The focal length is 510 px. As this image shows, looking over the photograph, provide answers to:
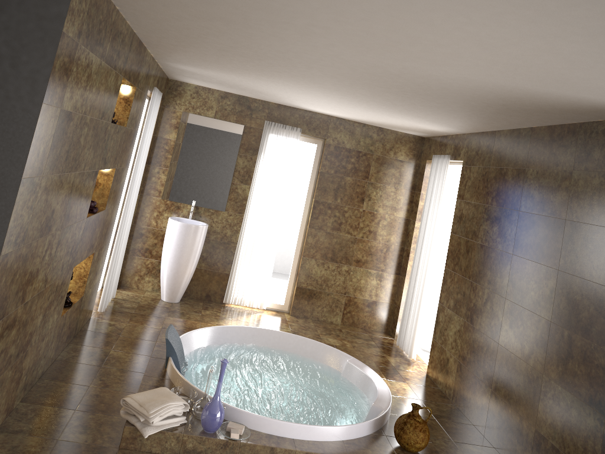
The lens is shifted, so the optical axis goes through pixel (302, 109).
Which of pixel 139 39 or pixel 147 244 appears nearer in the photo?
pixel 139 39

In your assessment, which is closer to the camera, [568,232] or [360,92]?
[568,232]

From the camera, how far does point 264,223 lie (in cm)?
626

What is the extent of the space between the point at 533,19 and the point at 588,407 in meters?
2.53

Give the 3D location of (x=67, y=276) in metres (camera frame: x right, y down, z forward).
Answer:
(-1.64, 1.17, 3.56)

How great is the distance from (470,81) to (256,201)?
3653mm

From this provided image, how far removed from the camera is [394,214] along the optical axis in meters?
6.51

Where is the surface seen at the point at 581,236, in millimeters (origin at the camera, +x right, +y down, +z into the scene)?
(1892, 864, 3467)

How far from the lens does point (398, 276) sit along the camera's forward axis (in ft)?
21.1

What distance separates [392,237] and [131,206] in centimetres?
320

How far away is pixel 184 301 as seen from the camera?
19.2ft

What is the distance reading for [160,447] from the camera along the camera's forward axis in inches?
114

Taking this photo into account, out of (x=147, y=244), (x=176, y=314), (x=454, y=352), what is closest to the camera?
(x=454, y=352)

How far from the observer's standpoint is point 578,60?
238cm

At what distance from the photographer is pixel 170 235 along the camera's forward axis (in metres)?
5.72

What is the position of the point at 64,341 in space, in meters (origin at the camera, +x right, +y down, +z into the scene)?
(-1.83, 1.78, 3.93)

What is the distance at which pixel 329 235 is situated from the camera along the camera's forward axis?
6362mm

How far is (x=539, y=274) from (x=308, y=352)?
2.20 metres

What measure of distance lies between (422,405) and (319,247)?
2.28 m

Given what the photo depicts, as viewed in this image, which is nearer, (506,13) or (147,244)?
(506,13)

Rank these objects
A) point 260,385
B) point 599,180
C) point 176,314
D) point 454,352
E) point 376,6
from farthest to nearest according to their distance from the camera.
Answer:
1. point 176,314
2. point 454,352
3. point 260,385
4. point 599,180
5. point 376,6

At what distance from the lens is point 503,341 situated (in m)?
4.04

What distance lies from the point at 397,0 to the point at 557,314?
2702 mm
